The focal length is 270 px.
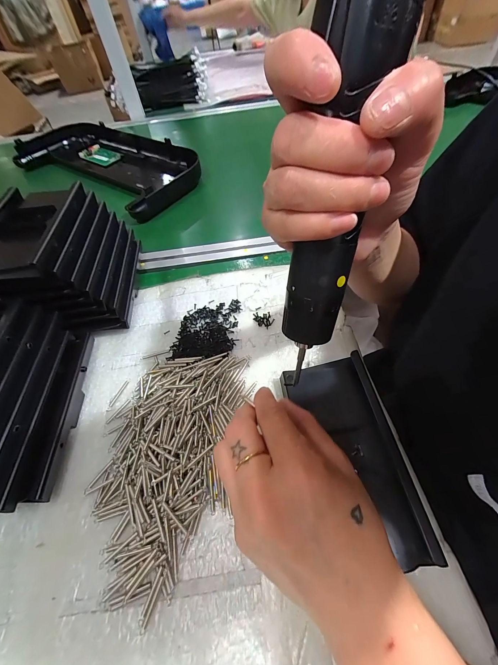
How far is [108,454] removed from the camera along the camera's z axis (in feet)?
0.853

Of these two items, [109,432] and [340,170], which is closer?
[340,170]

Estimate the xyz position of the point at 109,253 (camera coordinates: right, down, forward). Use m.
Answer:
(-0.182, -0.103, 0.348)

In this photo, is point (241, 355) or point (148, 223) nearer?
point (241, 355)

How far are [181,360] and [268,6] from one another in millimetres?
1472

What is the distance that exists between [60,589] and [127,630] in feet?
0.204

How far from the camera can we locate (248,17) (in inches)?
40.21

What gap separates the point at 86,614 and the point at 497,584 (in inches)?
13.58

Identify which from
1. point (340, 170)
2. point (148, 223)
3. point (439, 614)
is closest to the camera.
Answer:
point (340, 170)

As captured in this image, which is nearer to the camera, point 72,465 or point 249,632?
point 249,632

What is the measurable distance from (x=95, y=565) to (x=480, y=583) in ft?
1.107

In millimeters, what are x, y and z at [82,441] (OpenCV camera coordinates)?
(-169, 111, 270)

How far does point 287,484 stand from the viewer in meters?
0.128

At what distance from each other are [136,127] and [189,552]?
98.9cm

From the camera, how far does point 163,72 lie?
0.792 meters

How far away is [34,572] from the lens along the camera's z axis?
21.4cm

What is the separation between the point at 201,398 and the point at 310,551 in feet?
0.564

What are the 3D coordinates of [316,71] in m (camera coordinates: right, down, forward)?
(0.024, -0.094, 0.096)

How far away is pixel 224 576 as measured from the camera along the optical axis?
0.205 meters

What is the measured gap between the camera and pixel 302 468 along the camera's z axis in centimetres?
13.1

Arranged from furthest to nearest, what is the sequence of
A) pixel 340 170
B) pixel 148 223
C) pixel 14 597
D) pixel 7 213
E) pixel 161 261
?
pixel 148 223 → pixel 161 261 → pixel 7 213 → pixel 14 597 → pixel 340 170

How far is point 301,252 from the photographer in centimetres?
13.9

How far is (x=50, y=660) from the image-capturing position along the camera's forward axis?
0.613ft
